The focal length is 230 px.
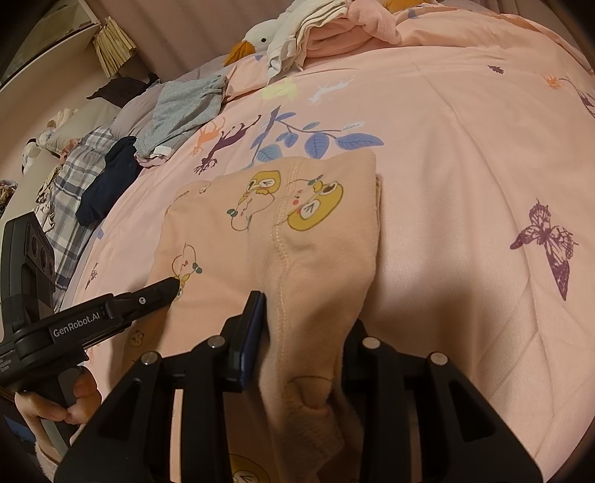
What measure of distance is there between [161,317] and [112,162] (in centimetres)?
59.3

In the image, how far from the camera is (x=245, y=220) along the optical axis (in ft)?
0.469

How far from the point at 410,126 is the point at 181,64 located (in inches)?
61.00

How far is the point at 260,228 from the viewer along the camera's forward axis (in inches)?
5.02

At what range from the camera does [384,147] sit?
0.516ft

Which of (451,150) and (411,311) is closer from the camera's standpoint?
(411,311)

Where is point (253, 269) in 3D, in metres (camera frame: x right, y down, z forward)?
(-0.024, 0.014, 0.123)

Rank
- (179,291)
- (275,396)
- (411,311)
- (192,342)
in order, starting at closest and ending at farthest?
1. (275,396)
2. (411,311)
3. (192,342)
4. (179,291)

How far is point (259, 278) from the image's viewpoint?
11.5 centimetres

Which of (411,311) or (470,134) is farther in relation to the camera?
(470,134)

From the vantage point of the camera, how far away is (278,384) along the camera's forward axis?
73 millimetres

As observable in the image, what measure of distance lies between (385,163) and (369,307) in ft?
0.333

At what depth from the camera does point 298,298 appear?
0.087 metres

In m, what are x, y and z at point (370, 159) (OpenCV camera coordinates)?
(0.043, -0.050, 0.123)

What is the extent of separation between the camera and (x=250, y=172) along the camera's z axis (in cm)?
16.8

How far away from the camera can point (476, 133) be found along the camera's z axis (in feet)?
0.411

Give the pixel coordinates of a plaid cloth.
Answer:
[74,178]
